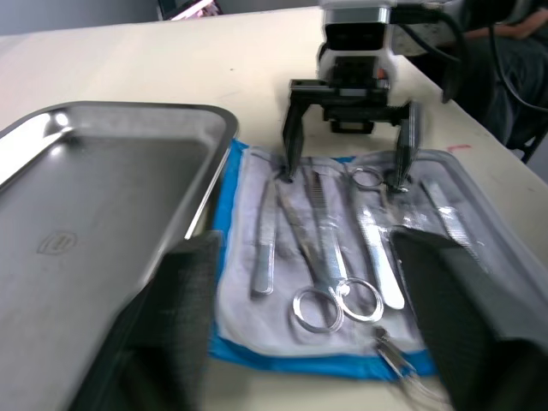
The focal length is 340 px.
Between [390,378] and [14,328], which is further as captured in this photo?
[14,328]

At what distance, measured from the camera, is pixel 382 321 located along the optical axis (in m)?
0.162

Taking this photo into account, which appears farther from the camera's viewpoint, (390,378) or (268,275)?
(268,275)

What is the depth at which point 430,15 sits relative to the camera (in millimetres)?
206

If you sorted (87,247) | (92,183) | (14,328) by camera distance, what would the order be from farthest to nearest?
(92,183)
(87,247)
(14,328)

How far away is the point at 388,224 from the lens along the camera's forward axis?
0.686 feet

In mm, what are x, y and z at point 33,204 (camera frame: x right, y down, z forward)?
(-190, 0, 262)

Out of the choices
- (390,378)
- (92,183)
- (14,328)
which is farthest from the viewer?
(92,183)

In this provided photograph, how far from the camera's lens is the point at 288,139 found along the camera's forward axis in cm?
24.8

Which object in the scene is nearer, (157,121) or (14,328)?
(14,328)

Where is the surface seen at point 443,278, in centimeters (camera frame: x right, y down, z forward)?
(3.5, 1.5, 7.0)

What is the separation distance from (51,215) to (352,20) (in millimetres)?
251

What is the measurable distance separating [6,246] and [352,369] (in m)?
0.239

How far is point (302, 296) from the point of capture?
6.84 inches

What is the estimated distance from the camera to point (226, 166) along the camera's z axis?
0.247 m

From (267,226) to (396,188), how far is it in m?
0.091

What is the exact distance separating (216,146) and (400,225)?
160 millimetres

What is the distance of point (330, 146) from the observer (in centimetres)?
28.3

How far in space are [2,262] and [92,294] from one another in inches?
3.10

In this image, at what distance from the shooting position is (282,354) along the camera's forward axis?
0.150m

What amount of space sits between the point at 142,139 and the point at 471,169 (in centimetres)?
28.2

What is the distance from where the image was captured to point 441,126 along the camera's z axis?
0.979 feet

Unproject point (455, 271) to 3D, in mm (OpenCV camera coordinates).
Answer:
(36, 14, 67)
